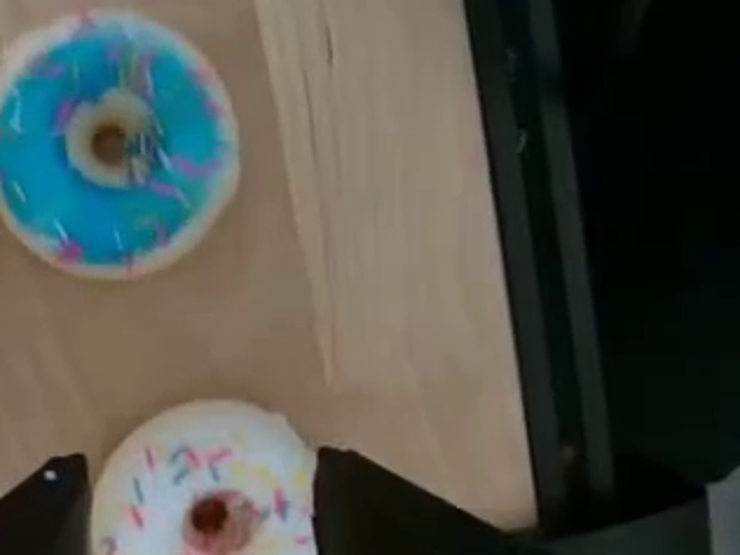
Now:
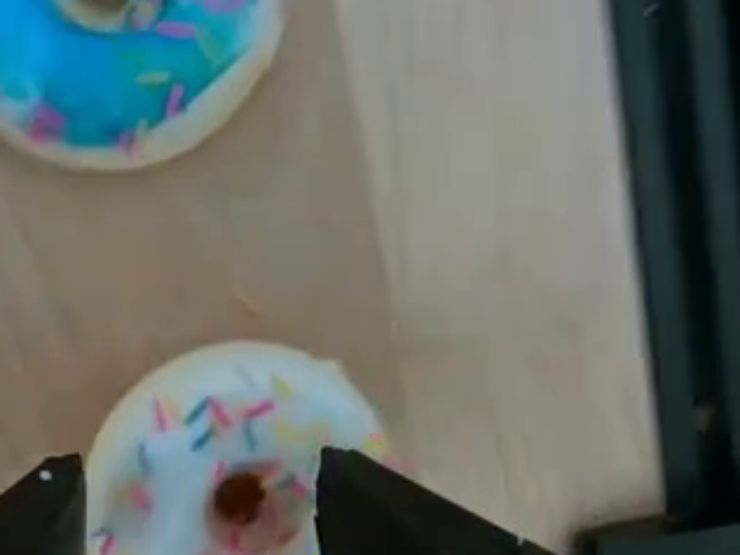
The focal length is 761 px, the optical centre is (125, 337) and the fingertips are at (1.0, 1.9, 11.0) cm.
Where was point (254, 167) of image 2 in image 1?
[222, 270]
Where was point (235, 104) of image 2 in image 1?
[204, 232]
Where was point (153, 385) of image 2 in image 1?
[146, 432]
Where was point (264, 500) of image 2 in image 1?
[227, 517]
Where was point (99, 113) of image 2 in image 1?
[108, 244]
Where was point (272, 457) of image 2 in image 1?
[232, 488]
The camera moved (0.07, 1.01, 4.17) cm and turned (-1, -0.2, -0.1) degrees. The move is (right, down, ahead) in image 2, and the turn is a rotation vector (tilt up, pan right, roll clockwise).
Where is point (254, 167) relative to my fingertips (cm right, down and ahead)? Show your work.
Match in image 1: (222, 270)
Lens distortion: small
With the camera's turn undone = (222, 270) rotated by (1, 0.2, 0.1) degrees = (225, 257)
Parallax in y = 257 - 167 = 90 px
Pixels from centre = 257 - 337 = -80 px
Depth = (focal length × move down - pixels from centre × move ahead) / parallax = (761 × 1.01 - (-80) × 4.17) / 90 = (768.61 - (-333.6)) / 90 = 1102.21 / 90 = 12.2 cm
Right of the camera = (x - centre x) × depth / focal length = (254 - 125) × 12.2 / 761 = 2.1 cm
Down from the camera = (y - centre y) × depth / focal length = (167 - 337) × 12.2 / 761 = -2.7 cm
From the fingertips = (right, down, depth) - fingertips = (2.1, -2.7, 12.2) - (1.0, 1.9, 11.0) = (1.1, -4.6, 1.2) cm
If I closed now, would that point be between the fingertips? no
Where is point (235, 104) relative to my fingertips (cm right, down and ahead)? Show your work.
Match in image 1: (204, 232)
Lens distortion: small
With the camera's turn undone = (204, 232) rotated by (1, 0.2, 0.1) degrees = (207, 219)
Parallax in y = 219 - 104 = 115 px
Pixels from centre = 219 - 337 = -118 px
Depth = (focal length × move down - pixels from centre × move ahead) / parallax = (761 × 1.01 - (-118) × 4.17) / 115 = (768.61 - (-492.06)) / 115 = 1260.67 / 115 = 11.0 cm
Right of the camera = (x - centre x) × depth / focal length = (235 - 125) × 11.0 / 761 = 1.6 cm
Down from the camera = (y - centre y) × depth / focal length = (104 - 337) × 11.0 / 761 = -3.4 cm
From the fingertips = (right, down, depth) - fingertips = (1.6, -3.4, 11.0) - (1.0, 1.9, 11.0) = (0.6, -5.3, 0.0) cm
If I closed now, would that point be between the fingertips? no
